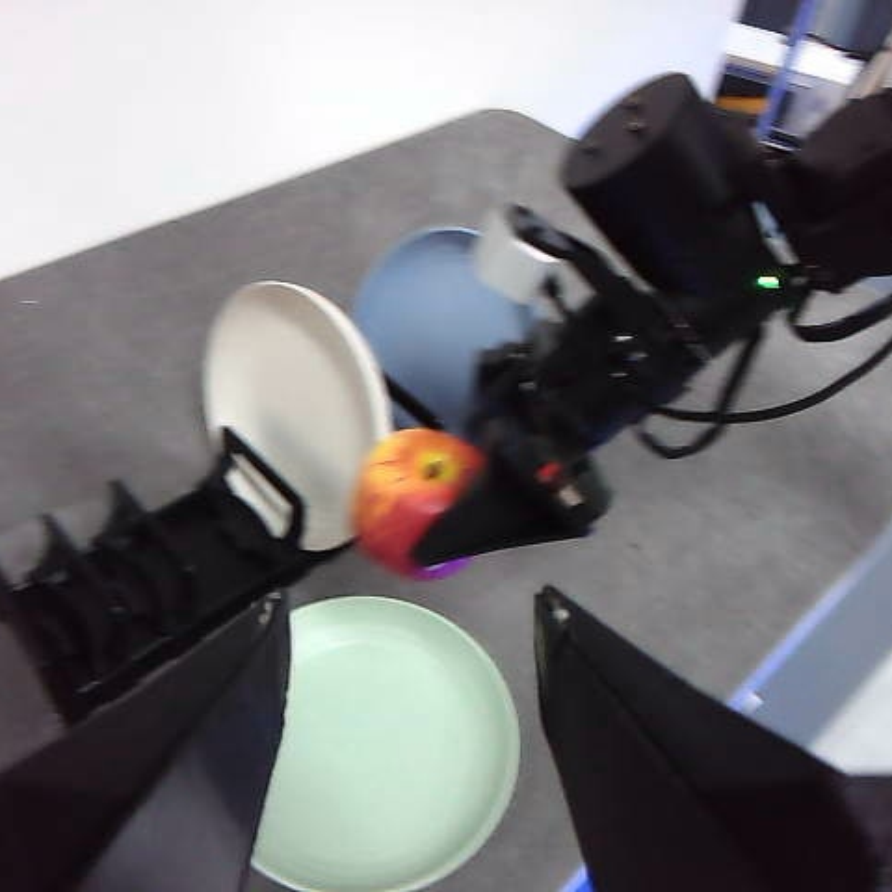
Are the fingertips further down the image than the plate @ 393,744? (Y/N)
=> N.
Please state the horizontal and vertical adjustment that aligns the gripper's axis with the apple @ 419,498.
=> Right 0.003 m / down 0.090 m.
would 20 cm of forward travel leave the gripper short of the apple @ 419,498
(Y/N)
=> Y.
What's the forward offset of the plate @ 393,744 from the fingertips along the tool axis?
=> 0.327 m.
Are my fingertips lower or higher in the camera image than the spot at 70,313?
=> Lower.
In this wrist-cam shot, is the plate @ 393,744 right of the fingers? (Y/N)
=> N.
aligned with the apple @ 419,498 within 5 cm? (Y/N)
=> N.
